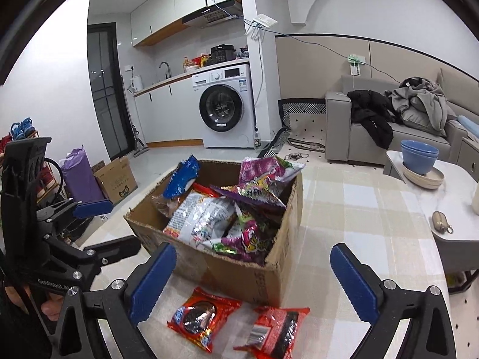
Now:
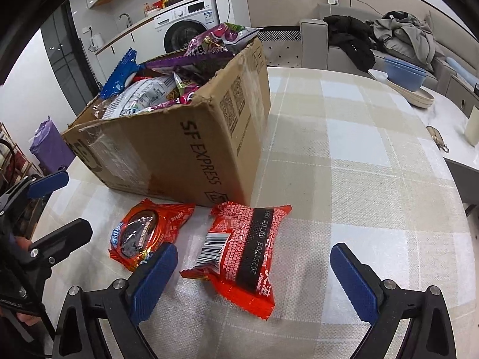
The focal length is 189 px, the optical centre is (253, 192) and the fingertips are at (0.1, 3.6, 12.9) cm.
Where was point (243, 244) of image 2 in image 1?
[278, 334]
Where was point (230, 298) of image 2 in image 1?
out of view
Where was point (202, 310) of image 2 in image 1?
out of view
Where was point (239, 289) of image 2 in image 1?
out of view
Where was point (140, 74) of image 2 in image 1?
[199, 183]
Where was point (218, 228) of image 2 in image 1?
[262, 322]
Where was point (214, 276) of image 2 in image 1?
[256, 351]
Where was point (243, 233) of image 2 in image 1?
[279, 328]
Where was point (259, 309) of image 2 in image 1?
out of view
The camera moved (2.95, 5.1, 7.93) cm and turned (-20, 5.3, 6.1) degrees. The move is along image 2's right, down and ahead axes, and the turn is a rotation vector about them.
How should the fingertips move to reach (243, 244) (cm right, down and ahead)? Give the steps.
In image 1: (278, 334)
Lens distortion: too large to triangulate
Depth ≈ 12.2 cm
Right of the camera = (x - centre x) * depth / focal length = (243 - 253) * 12.2 / 189 = -0.6 cm
Down from the camera = (y - centre y) * depth / focal length = (244 - 192) * 12.2 / 189 = 3.4 cm
Offset = (right, down, depth) - fingertips = (-0.6, 3.4, 12.2) - (0.1, 3.6, 12.9) = (-0.7, -0.2, -0.7) cm
Between the fingers? yes
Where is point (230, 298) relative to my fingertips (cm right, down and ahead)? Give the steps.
In image 1: out of view, so can't triangulate
Depth ≈ 11.4 cm
Right of the camera ≈ -1.6 cm
Down from the camera ≈ 7.3 cm
Offset = (right, down, depth) - fingertips = (-1.6, 7.3, 11.4) - (0.1, 3.6, 12.9) = (-1.7, 3.7, -1.5) cm
Between the fingers? no
